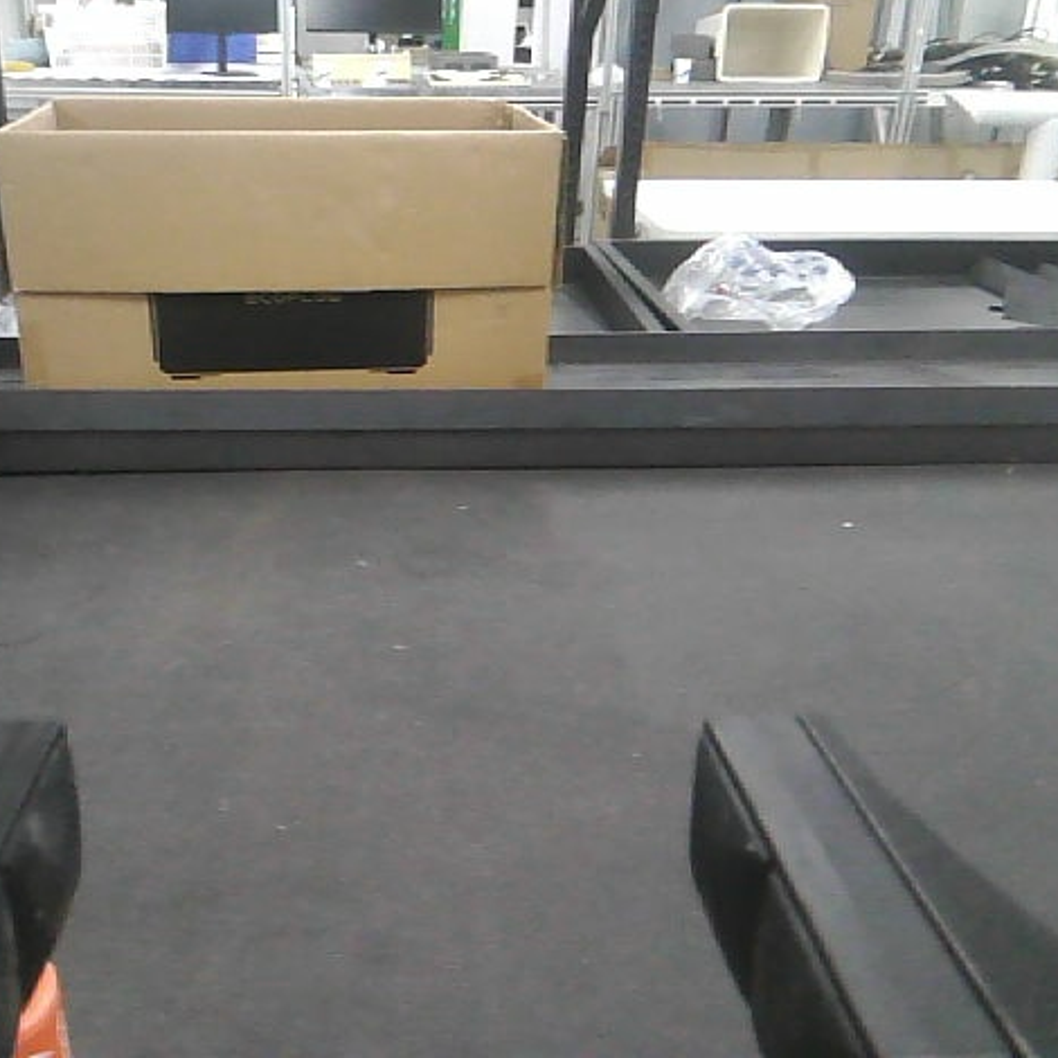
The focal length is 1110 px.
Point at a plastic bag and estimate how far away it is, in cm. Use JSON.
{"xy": [730, 280], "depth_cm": 167.8}
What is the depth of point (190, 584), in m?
0.793
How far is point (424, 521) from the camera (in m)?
0.883
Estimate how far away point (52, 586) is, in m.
0.791
